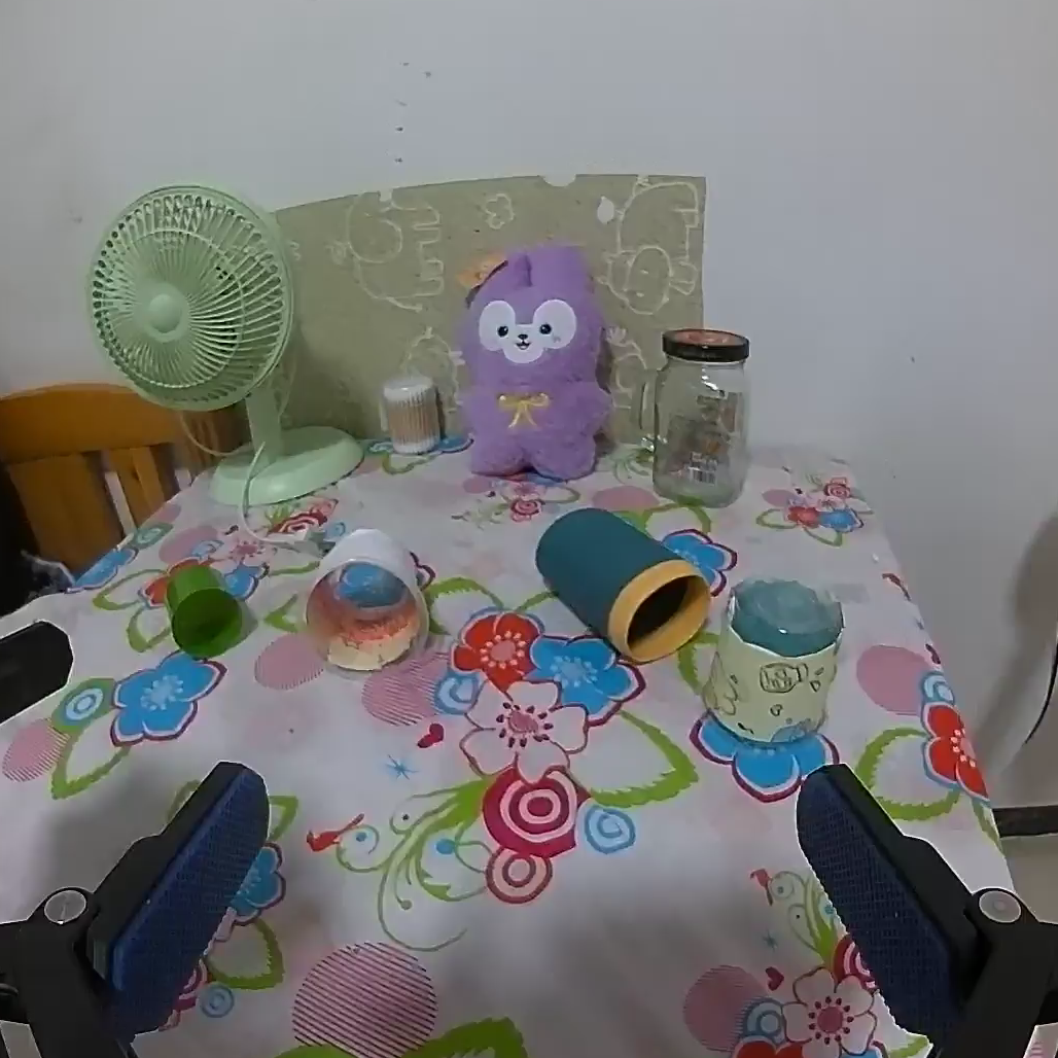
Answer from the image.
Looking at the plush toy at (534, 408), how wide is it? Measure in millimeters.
About 121 mm.
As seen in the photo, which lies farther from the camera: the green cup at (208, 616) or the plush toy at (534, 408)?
The more distant is the plush toy.
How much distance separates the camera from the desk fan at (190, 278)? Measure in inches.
Close to 16.8 in.
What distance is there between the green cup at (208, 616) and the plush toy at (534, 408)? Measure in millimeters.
It comes to 329 mm.
